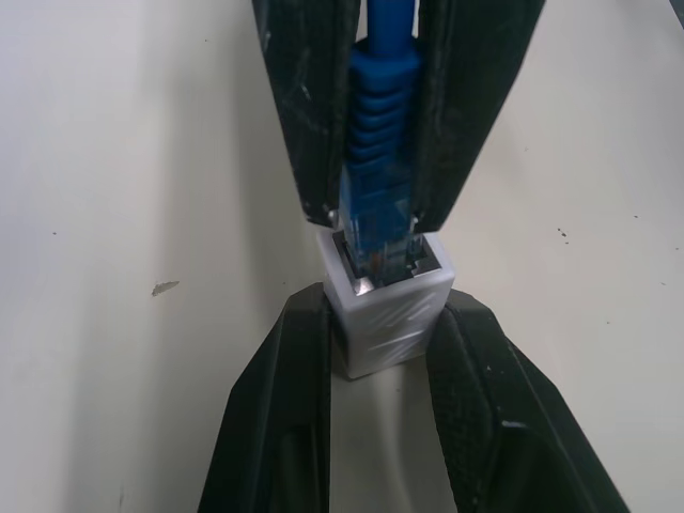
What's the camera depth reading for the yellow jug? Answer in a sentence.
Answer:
I don't see a yellow jug.
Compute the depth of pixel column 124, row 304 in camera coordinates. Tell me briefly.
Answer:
Around 0.103 metres.
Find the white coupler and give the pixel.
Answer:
column 390, row 310
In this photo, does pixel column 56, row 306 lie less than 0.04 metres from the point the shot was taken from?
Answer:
nope
